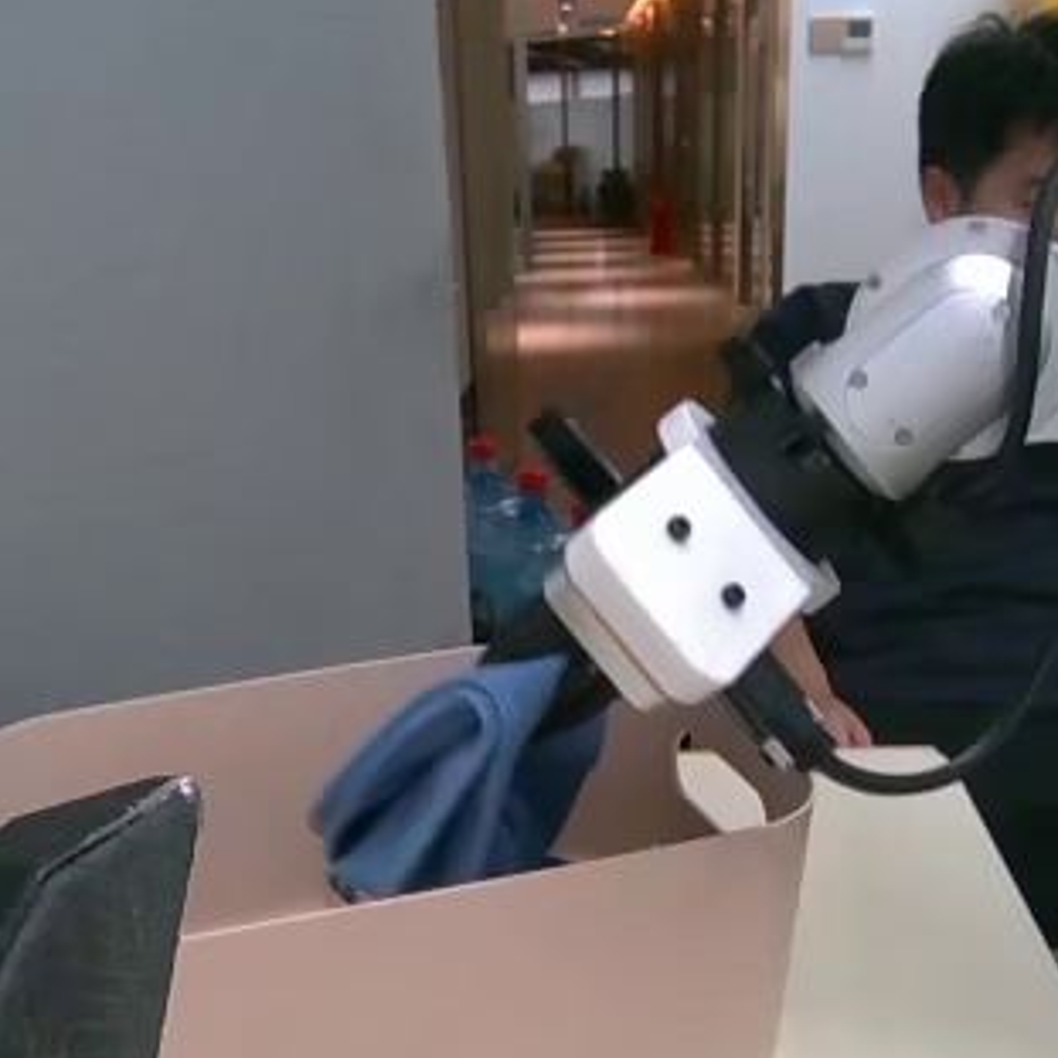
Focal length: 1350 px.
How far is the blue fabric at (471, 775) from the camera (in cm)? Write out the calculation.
Real size ≈ 8.3 cm
Edge pixels: (317, 806), (600, 750)
Apparent size = √((600 − 317)² + (806 − 750)²) = 288 px
Depth = focal length × real size ÷ apparent size = 1350 × 8.3 ÷ 288 = 38.9 cm
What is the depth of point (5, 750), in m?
0.420
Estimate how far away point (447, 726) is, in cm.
35.3
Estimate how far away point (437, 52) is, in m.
0.626
